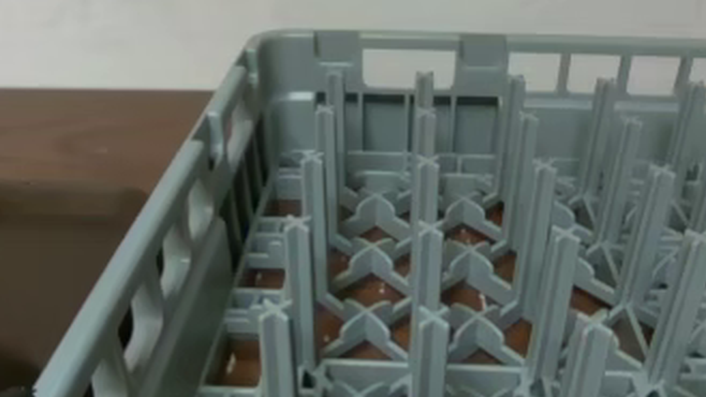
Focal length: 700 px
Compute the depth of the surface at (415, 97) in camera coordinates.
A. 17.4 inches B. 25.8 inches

A. 17.4 inches

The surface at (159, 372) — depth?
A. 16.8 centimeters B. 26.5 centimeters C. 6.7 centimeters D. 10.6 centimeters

B. 26.5 centimeters

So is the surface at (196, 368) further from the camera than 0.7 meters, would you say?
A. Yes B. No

B. No

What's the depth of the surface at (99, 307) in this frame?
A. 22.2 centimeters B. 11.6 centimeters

A. 22.2 centimeters

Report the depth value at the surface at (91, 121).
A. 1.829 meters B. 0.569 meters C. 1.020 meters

B. 0.569 meters

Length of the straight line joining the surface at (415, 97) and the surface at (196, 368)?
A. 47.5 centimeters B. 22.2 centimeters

B. 22.2 centimeters

